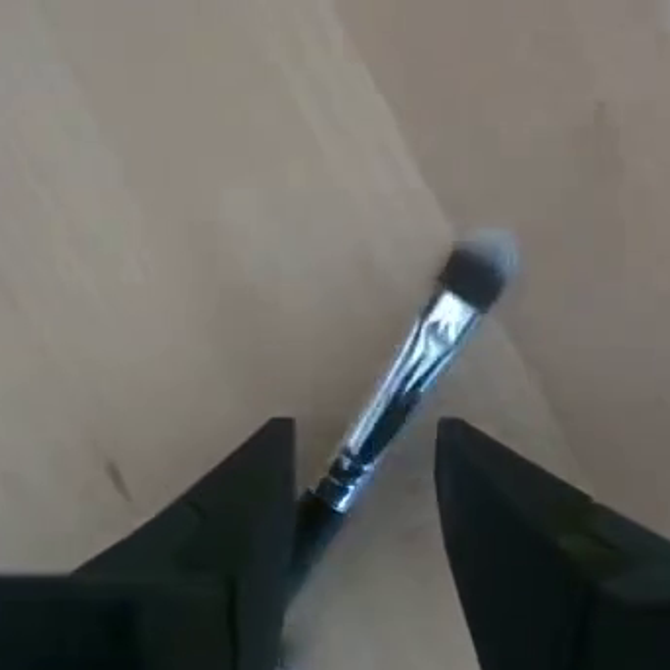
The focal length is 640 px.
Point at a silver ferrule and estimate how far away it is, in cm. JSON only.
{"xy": [449, 320], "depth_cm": 10.8}
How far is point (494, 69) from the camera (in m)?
0.108
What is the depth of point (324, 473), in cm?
10.9
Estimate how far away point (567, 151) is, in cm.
10.7
